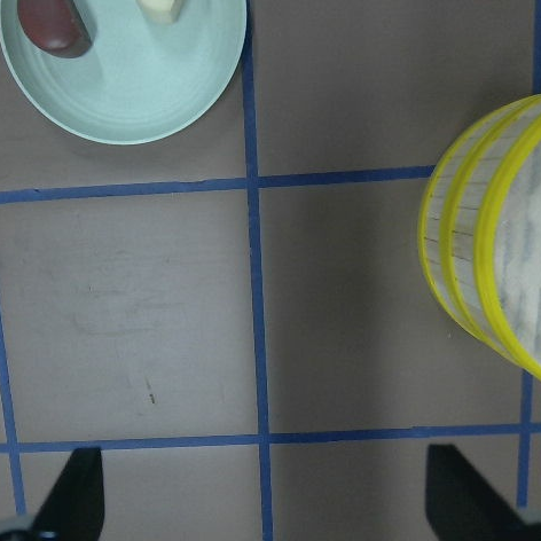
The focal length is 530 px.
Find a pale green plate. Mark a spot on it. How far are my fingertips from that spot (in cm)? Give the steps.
Where the fingertips would meet: at (260, 458), depth ~ 16.0 cm
Pale green plate: at (149, 77), depth ~ 45.0 cm
Forward = object depth - fingertip depth = 45.0 - 16.0 = 29.0 cm
Right of the fingertips ~ -7.3 cm
Down from the fingertips ~ -21.8 cm
Straight-line distance = sqrt(forward**2 + right**2 + down**2) = sqrt(29.0**2 + (-7.3)**2 + (-21.8)**2) = 37.0 cm
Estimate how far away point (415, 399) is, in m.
0.488
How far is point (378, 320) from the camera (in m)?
0.478
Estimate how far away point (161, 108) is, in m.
0.452
